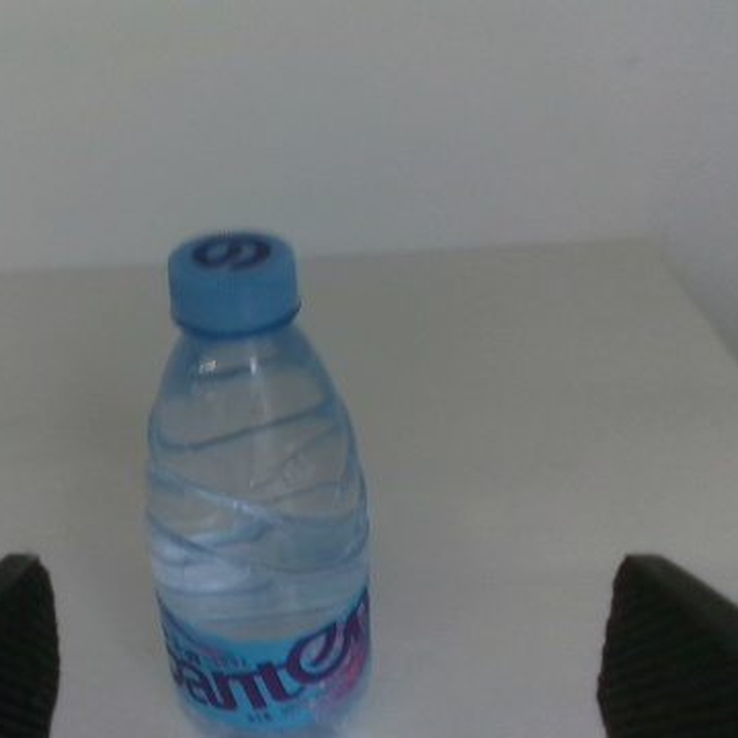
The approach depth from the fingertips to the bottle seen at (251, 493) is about 101 millimeters.
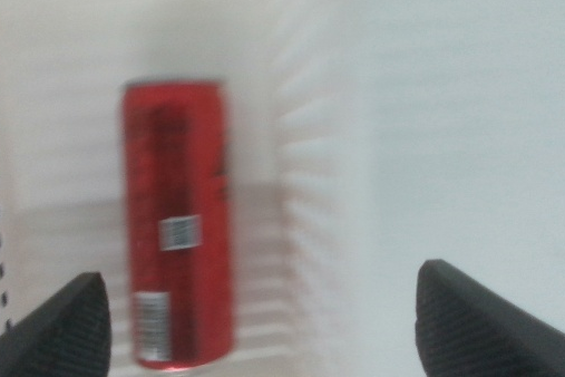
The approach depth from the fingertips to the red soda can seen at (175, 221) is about 98 millimeters.
